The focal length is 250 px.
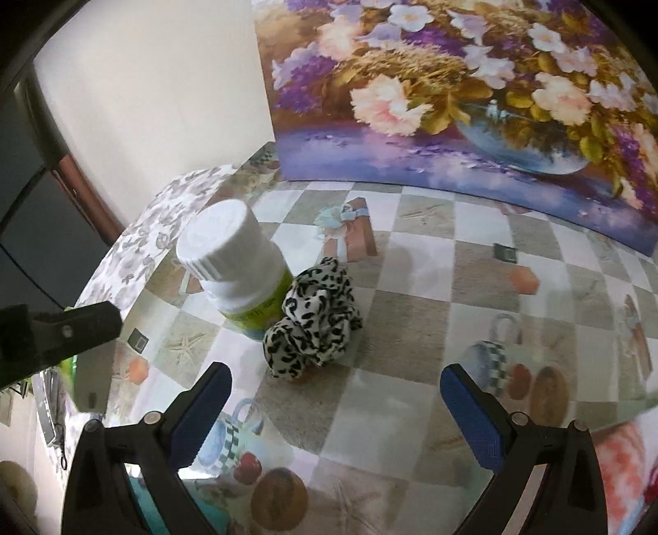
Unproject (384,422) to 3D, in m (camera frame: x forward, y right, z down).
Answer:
(0.145, 0.033, 0.085)

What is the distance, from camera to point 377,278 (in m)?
0.21

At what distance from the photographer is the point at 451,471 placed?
0.12 metres

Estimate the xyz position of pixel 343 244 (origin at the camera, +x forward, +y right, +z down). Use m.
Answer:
(0.237, 0.009, -0.043)

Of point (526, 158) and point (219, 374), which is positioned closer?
point (219, 374)

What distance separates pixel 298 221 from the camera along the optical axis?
0.27 m

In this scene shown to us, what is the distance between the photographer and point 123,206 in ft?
2.54

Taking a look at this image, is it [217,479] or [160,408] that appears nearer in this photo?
[217,479]

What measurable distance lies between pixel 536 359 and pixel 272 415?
198 mm

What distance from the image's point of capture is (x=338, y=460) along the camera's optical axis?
0.14 meters

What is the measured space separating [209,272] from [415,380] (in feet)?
0.47

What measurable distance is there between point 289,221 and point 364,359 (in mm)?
177

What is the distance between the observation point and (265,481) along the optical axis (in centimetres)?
13.2

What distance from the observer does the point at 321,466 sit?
13.5 centimetres

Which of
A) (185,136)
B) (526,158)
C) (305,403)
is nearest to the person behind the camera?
(305,403)

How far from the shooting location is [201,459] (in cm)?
14.5

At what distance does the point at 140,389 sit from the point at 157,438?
0.640 ft
